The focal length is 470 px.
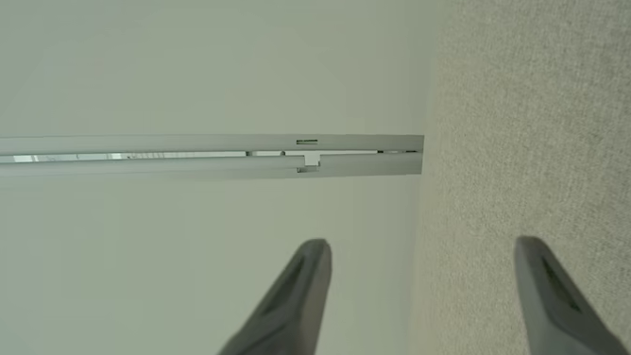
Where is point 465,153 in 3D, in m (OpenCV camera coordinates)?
(0.102, -0.017, 0.310)

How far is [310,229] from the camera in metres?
0.863

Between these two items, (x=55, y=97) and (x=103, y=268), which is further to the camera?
(x=103, y=268)

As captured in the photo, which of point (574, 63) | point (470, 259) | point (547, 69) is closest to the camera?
point (574, 63)

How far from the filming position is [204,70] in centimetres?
77.0

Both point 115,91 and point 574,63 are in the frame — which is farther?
point 115,91

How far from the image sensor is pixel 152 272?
0.900m

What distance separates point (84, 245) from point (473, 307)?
0.768 m

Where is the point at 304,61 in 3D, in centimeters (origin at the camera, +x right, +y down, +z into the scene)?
(-1.4, -17.9, 76.3)

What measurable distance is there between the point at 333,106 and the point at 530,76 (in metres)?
0.583

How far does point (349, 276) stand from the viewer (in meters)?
0.907

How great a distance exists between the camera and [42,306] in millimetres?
927

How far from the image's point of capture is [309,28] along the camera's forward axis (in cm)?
74.2

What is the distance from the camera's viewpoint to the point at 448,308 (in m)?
0.352

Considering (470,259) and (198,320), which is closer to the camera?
(470,259)

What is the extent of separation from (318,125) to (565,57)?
0.625 metres

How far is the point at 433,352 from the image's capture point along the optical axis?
39.9 cm

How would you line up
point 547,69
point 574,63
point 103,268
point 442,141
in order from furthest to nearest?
point 103,268
point 442,141
point 547,69
point 574,63

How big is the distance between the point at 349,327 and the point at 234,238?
30.4 centimetres

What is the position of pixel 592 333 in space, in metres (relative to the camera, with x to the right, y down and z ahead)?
(0.046, 0.026, 0.070)

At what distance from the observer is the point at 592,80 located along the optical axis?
0.555 feet

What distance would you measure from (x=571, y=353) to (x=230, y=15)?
0.737 m

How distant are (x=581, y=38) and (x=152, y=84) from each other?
70.2 centimetres
